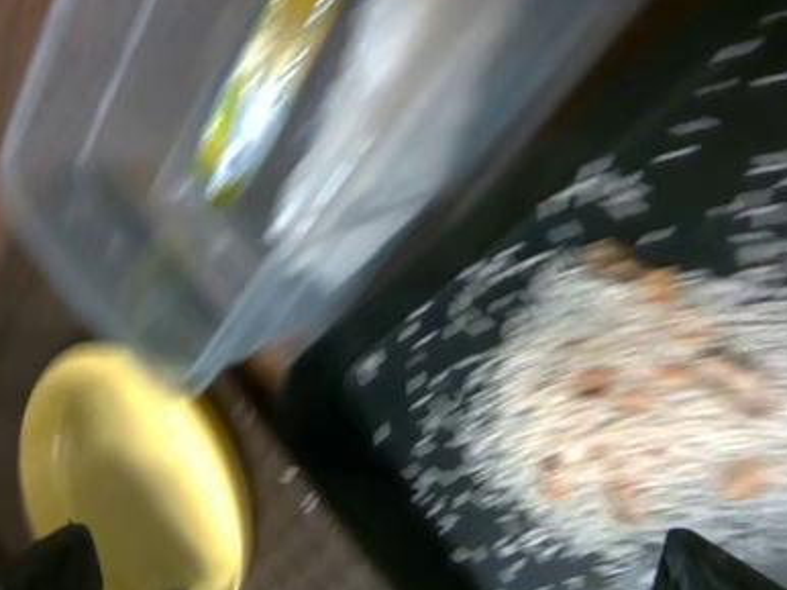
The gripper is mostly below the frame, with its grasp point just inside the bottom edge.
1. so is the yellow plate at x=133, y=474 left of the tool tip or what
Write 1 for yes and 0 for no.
1
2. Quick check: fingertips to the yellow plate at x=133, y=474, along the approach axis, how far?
10.0in.
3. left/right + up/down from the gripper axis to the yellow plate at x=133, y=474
Left by 5.6in; down by 6.5in.
